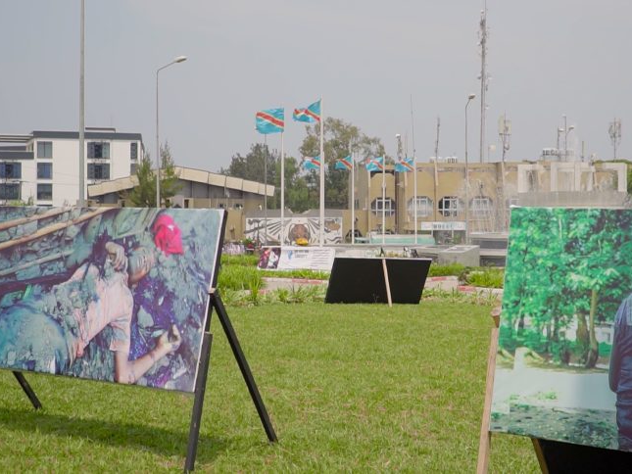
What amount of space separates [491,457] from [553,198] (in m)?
42.0

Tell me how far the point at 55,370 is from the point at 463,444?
3.17m

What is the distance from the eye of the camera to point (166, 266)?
7240 mm

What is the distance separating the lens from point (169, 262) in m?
7.24

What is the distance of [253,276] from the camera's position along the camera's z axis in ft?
81.5

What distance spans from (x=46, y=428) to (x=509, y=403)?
4484 millimetres

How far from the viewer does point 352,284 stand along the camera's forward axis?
21.3m

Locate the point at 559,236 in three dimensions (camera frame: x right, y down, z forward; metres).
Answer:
(1.30, 0.00, 5.30)

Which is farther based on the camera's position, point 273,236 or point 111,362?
point 273,236

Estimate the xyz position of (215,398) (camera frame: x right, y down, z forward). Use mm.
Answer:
(-959, 1533, 9550)

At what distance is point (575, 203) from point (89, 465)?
138 feet

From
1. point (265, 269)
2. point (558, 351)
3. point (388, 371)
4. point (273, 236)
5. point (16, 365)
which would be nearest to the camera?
point (558, 351)

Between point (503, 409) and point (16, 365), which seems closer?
point (503, 409)

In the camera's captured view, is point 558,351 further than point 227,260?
No

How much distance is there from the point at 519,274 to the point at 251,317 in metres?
12.9

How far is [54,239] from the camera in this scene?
8082mm

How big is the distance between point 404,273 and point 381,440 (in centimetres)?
1355

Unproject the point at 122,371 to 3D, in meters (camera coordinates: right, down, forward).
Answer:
(-1.39, 0.97, 7.24)

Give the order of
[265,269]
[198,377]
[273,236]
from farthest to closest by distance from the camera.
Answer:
1. [273,236]
2. [265,269]
3. [198,377]

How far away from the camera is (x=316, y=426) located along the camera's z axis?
8255 mm

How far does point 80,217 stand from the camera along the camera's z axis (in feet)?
26.2

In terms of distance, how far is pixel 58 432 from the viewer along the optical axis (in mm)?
8097

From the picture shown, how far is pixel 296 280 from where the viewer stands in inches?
1101
